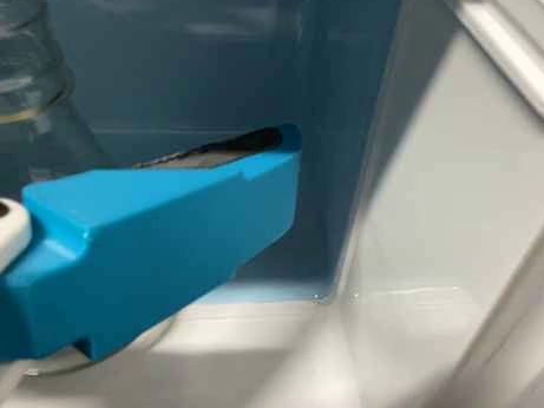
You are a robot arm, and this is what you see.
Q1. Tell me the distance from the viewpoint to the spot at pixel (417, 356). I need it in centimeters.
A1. around 14.8 centimeters

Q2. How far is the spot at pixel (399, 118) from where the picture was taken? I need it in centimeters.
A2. around 15.9 centimeters

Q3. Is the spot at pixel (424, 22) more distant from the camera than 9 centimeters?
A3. yes

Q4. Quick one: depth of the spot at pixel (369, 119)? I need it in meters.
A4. around 0.184 meters

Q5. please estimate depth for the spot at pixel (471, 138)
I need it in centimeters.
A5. around 11.7 centimeters

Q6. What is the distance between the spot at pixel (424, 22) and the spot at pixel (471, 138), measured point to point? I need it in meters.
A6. around 0.043 meters

